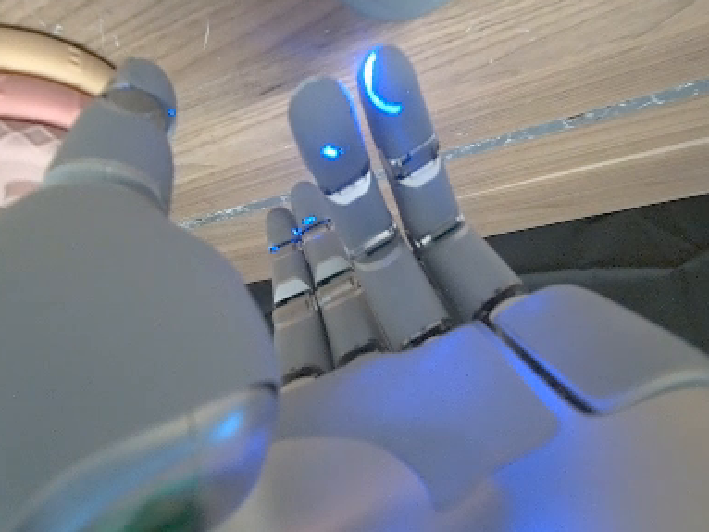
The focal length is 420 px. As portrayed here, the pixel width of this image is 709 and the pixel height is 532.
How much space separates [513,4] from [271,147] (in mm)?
167

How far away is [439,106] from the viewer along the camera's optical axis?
0.263m

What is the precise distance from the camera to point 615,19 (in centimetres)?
20.9

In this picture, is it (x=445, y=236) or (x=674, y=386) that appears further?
(x=445, y=236)

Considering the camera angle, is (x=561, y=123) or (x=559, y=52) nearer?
(x=559, y=52)

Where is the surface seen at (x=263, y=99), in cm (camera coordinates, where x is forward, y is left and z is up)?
(23.8, 5.3, 8.9)

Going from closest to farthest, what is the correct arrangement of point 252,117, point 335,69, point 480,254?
point 480,254 < point 335,69 < point 252,117

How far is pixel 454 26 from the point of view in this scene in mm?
202

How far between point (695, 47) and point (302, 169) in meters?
0.254

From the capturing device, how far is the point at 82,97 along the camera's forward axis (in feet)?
0.619

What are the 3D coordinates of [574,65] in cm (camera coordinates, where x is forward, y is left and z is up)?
(24.1, -12.8, 10.7)

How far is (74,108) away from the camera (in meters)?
0.186

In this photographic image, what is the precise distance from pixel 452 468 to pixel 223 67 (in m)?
0.210

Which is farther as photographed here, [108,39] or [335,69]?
[335,69]

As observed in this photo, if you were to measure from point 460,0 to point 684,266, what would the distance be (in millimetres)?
461

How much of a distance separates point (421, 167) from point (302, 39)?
0.400 feet

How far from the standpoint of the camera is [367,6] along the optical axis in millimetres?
163

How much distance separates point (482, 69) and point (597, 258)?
0.370 meters

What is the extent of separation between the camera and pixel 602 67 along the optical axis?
245 millimetres

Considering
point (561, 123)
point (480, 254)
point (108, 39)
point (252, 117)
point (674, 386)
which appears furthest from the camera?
point (561, 123)

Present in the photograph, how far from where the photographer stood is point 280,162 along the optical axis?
0.308 meters

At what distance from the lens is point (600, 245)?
51.5cm

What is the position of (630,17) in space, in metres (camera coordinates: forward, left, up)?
(0.210, -0.140, 0.116)
